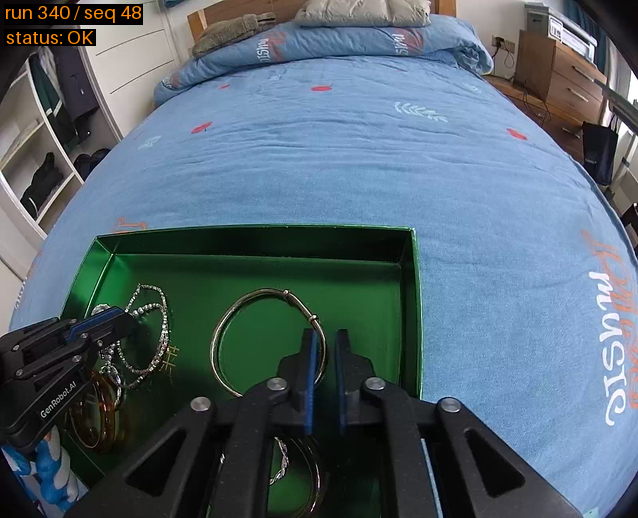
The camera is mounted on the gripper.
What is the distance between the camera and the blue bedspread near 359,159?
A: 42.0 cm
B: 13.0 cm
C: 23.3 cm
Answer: C: 23.3 cm
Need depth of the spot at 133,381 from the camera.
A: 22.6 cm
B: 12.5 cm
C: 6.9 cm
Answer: B: 12.5 cm
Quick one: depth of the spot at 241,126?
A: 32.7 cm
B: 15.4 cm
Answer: A: 32.7 cm
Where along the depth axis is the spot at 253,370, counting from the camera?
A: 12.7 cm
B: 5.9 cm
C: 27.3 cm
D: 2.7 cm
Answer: A: 12.7 cm
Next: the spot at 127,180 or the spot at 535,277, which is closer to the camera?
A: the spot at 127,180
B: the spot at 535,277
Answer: B: the spot at 535,277
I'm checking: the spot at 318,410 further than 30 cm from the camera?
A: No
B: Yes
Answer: A: No
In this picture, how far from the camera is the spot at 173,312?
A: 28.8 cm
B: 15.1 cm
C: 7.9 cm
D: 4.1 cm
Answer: B: 15.1 cm
